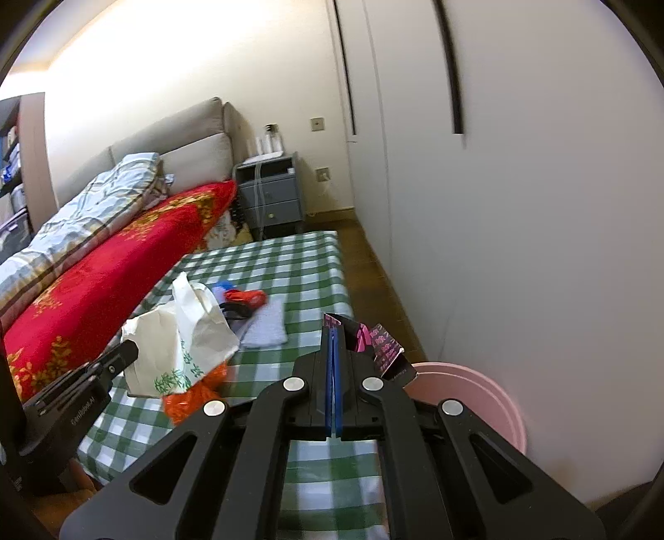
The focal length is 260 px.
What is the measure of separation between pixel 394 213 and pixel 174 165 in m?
1.246

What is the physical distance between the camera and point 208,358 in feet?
0.581

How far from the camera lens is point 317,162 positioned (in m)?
1.561

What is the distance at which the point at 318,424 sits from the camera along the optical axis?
64mm

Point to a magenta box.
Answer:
[384,345]

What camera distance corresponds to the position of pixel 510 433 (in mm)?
219

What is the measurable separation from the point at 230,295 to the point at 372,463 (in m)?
0.327

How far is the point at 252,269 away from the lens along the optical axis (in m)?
0.588

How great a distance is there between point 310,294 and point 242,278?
184 millimetres

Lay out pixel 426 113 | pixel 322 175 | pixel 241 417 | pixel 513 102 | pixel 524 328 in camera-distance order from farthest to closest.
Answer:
pixel 322 175 > pixel 426 113 > pixel 524 328 > pixel 513 102 > pixel 241 417

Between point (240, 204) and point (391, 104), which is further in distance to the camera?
point (240, 204)

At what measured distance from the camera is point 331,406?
74 millimetres

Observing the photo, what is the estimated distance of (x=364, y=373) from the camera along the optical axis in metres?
0.087

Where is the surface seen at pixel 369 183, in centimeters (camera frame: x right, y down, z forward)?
(16.0, -38.0, 104.2)

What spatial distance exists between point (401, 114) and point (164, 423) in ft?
2.429

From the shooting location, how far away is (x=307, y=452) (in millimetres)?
216

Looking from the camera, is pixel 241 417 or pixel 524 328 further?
pixel 524 328

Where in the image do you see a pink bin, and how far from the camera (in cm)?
[490,391], 28.0 cm

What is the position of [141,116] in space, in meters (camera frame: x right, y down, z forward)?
(-1.360, -1.115, 1.168)
